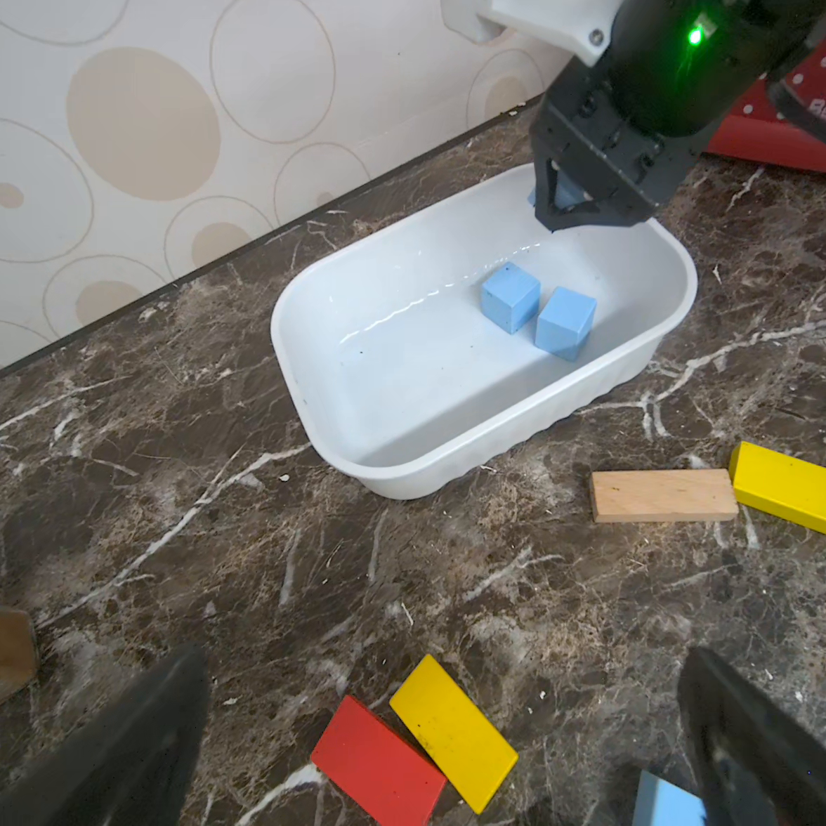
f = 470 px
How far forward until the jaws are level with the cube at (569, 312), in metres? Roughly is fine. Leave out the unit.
0.24
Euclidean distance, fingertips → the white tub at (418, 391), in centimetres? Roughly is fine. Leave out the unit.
24
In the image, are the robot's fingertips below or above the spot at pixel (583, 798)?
above
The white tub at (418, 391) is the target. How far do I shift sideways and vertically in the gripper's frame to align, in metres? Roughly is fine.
left: 0.02 / down: 0.06
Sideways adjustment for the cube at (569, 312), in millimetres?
right: 82
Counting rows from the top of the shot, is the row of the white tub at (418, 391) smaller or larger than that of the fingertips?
smaller
